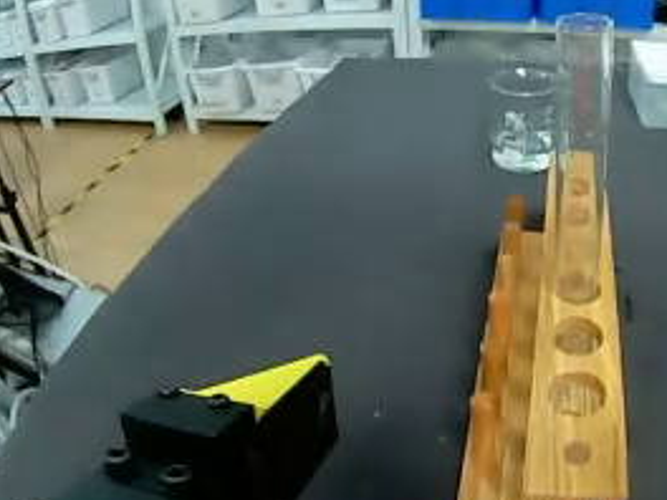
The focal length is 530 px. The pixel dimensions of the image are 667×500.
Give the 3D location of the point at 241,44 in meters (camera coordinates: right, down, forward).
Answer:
(-0.516, -0.989, 2.536)

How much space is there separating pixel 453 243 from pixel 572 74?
24.8 centimetres

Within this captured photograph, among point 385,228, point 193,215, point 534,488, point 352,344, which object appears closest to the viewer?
point 534,488

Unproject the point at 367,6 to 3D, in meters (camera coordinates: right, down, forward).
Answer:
(0.091, -0.948, 1.956)

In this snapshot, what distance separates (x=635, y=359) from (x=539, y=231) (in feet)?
0.474

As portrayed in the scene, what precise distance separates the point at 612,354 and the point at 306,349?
8.00 inches

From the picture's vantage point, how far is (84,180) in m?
2.458

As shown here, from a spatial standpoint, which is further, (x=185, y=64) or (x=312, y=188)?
(x=185, y=64)

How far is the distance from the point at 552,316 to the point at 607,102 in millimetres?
96

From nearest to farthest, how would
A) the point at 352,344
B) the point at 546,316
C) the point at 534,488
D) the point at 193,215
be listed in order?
the point at 534,488, the point at 546,316, the point at 352,344, the point at 193,215

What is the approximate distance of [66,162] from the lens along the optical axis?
2684 mm

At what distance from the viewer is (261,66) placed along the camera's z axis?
87.09 inches

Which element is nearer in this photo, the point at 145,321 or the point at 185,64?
the point at 145,321

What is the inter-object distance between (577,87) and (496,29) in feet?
5.876

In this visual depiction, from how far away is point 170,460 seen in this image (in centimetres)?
7.6

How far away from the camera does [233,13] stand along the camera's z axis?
225.1cm

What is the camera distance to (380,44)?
2207mm

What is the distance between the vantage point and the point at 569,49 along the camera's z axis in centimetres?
15.7

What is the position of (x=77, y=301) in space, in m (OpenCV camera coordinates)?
(-0.613, 0.133, 1.144)

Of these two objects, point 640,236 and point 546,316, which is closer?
point 546,316

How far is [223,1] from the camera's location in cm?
217.2

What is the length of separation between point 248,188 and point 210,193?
42 mm

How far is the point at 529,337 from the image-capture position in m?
0.289
